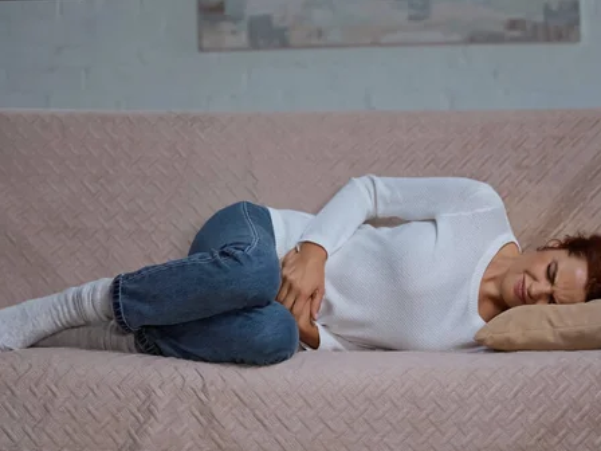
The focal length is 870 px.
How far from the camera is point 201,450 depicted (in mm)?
1354

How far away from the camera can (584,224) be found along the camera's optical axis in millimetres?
1885

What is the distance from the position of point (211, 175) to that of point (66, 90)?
0.80 m

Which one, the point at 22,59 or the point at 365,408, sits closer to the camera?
the point at 365,408

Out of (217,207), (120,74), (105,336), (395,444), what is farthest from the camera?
(120,74)

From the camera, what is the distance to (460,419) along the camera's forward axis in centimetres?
135

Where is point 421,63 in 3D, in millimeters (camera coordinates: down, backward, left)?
(-451, -2437, -339)

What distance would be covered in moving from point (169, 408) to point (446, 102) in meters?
1.40

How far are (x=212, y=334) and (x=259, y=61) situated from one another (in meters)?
1.19

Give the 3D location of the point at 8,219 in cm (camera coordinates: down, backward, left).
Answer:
(-1, -188, 63)

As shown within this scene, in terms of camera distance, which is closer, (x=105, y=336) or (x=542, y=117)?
(x=105, y=336)

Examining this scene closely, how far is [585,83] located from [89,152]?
1369 millimetres

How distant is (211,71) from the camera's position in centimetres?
247

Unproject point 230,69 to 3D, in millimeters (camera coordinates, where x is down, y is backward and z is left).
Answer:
(-441, -2468, 199)

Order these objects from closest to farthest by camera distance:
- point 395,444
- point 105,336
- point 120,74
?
point 395,444 < point 105,336 < point 120,74

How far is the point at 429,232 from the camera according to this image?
1.76 m

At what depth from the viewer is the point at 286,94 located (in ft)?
8.11

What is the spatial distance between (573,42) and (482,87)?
276mm

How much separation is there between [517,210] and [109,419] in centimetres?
100

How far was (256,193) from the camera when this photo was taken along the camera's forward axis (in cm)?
193

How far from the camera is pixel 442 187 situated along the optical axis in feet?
5.96

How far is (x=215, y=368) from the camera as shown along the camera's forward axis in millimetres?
1419
